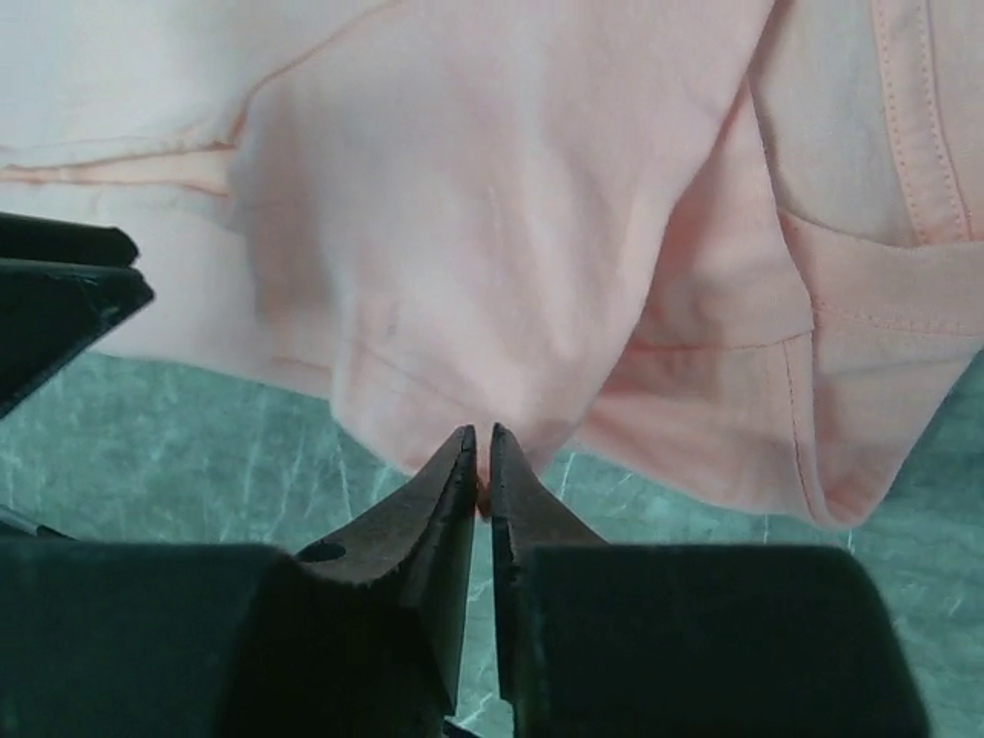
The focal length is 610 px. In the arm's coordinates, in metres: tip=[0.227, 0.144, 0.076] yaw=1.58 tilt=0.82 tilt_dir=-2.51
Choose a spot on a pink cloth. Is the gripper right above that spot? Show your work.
Pink cloth: at (668, 234)
Spot straight below the gripper: (543, 409)
Error right in the image ≈ 0.022 m
Error up in the image ≈ 0.049 m
Image right, in the arm's axes = (cos(yaw), sin(yaw)) = (cos(1.58), sin(1.58)) = (-0.009, 1.000)
Image up, in the arm's axes = (-sin(yaw), cos(yaw)) = (-1.000, -0.009)
Move = error right × image right + error up × image up = 0.022 × (-0.009, 1.000) + 0.049 × (-1.000, -0.009) = (-0.049, 0.022) m
New position = tip + move = (0.227, 0.144) + (-0.049, 0.022) = (0.178, 0.166) m
Length of the move = √((-0.049)² + 0.022²) = 0.054 m
Lined up (within 0.02 m)? 0.054 ≥ 0.02, so no
